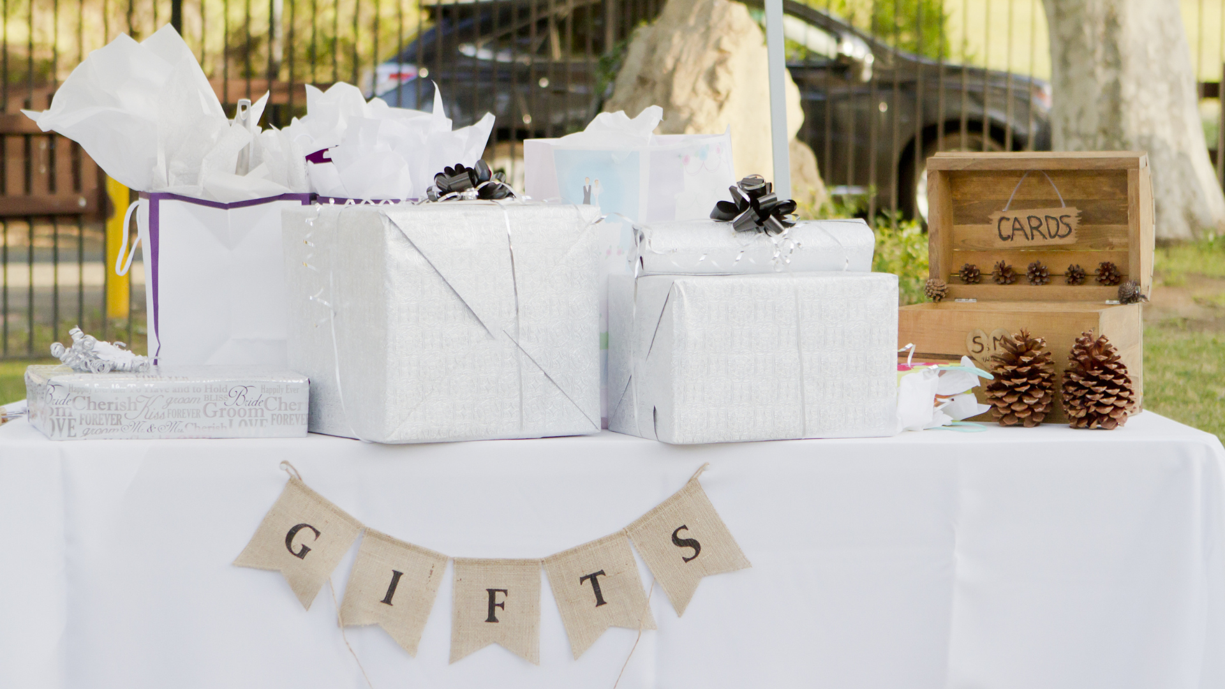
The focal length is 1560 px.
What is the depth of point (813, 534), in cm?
186.5
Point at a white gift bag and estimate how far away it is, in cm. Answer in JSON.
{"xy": [214, 279], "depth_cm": 197.1}
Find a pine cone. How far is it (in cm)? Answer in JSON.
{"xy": [1022, 381], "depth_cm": 197.0}
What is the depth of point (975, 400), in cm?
201.1
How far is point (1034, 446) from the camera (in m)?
1.878
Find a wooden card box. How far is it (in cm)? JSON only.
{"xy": [989, 243], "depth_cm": 239.6}
